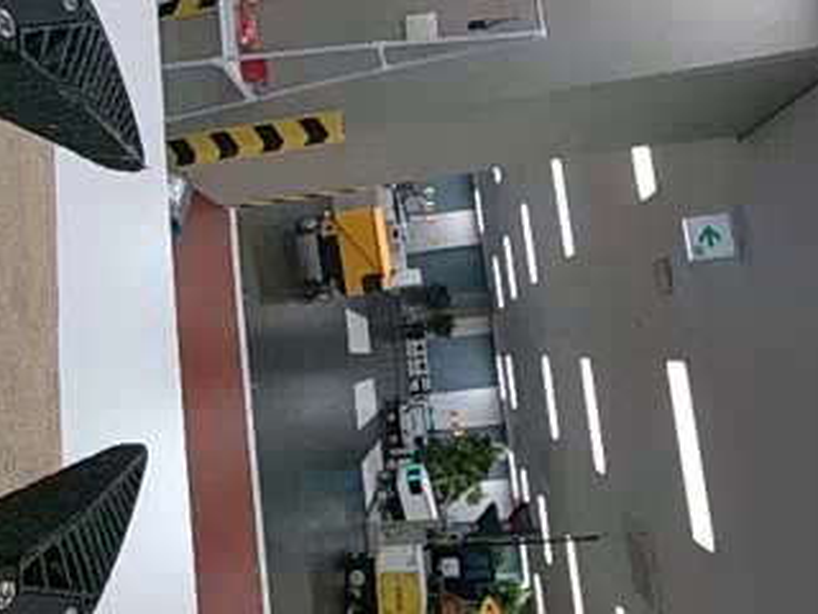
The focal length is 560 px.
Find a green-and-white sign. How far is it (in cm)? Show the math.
Location: (709, 236)
Endpoints: (686, 240), (732, 234)
Apparent span = √((732 − 686)² + (240 − 234)²) = 46 px
True span ≈ 22.6 cm
Distance = focal length × true span ÷ apparent span = 560 × 22.6 ÷ 46 = 275.1 cm
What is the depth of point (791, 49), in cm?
197.9
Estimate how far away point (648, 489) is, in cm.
468.6
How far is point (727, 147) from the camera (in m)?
2.90
